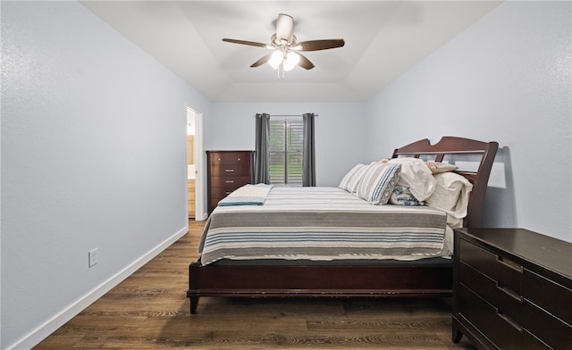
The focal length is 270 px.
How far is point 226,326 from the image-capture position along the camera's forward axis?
179 cm

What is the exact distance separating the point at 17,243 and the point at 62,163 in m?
0.54

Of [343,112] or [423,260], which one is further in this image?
[343,112]

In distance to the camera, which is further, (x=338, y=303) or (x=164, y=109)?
(x=164, y=109)

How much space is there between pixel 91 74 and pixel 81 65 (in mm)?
102

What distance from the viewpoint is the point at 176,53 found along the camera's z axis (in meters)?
3.03

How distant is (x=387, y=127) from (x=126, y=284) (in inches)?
152

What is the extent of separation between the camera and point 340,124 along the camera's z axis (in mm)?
5348

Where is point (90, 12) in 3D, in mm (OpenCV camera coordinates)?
(-1483, -1239, 2061)

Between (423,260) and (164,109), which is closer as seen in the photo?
(423,260)

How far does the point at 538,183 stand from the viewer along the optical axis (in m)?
1.72

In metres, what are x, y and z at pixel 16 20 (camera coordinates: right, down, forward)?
(-1.49, -0.85, 1.50)

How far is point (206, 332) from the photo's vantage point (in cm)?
172

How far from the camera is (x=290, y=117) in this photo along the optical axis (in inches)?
211

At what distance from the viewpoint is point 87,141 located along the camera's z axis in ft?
6.65

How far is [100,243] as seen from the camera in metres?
2.18

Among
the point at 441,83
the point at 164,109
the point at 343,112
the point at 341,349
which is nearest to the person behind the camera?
the point at 341,349

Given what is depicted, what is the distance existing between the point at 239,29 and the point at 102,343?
279 cm

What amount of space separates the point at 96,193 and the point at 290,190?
6.01 ft

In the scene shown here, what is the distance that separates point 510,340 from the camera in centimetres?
121

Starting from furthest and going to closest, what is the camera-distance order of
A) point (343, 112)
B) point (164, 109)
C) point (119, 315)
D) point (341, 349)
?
point (343, 112)
point (164, 109)
point (119, 315)
point (341, 349)

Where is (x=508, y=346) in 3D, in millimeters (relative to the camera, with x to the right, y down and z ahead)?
(1003, 774, 1221)

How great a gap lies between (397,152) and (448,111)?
0.97 meters
